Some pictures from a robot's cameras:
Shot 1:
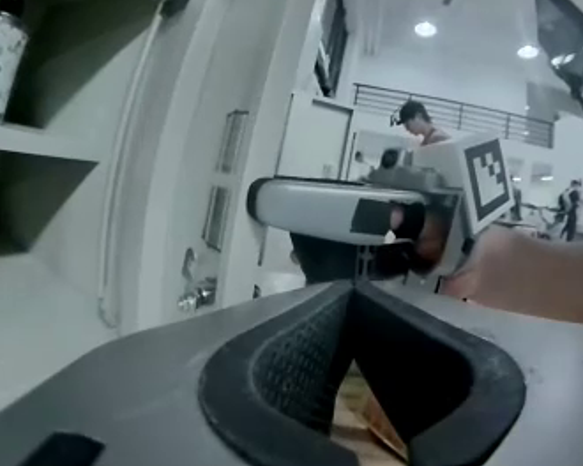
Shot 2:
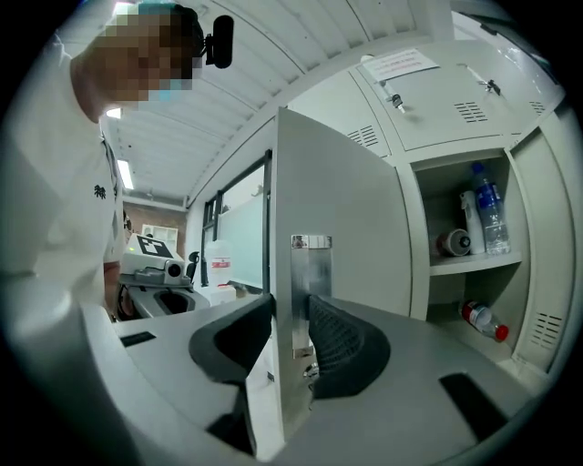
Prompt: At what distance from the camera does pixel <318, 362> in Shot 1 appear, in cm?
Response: 9.4

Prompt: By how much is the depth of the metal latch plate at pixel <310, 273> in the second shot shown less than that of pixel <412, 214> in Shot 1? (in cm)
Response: 4.2

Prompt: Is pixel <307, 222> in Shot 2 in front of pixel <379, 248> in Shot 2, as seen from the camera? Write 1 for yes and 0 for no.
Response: 1

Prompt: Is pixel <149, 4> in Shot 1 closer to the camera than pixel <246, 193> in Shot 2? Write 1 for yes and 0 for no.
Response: 1

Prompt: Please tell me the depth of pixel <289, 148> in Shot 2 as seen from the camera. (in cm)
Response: 12.0

